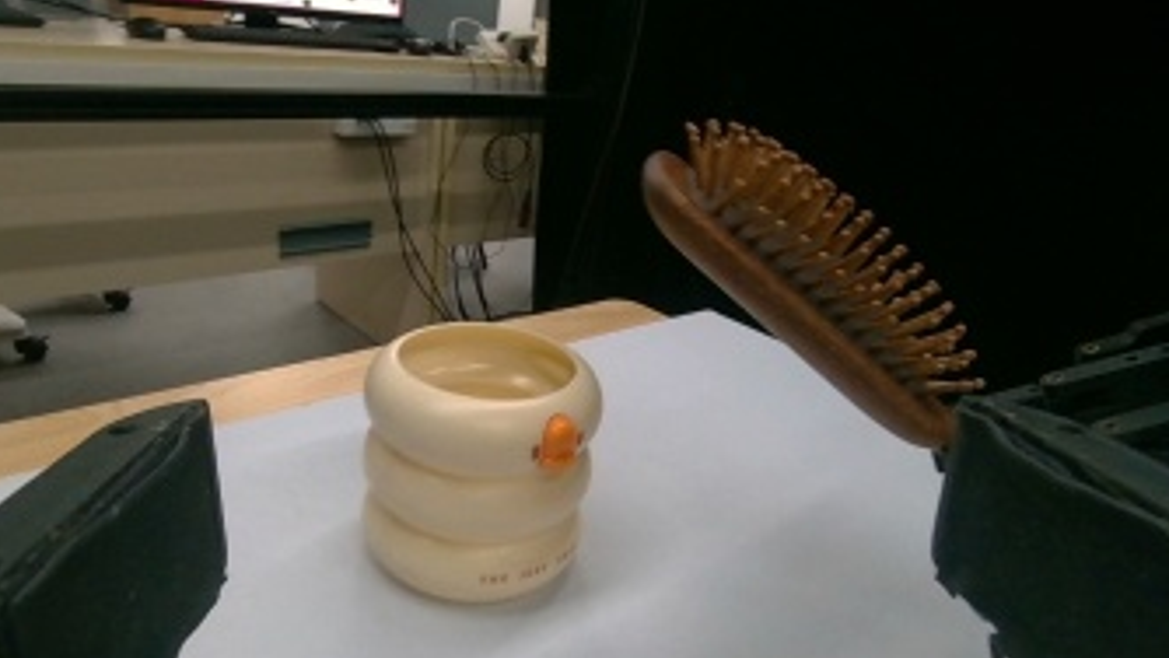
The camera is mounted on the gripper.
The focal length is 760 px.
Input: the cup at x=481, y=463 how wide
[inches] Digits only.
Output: 3.8
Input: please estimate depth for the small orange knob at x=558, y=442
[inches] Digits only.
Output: 11.7
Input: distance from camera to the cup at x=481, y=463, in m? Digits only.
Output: 0.295
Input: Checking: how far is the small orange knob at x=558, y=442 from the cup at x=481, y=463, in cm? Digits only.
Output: 3.1
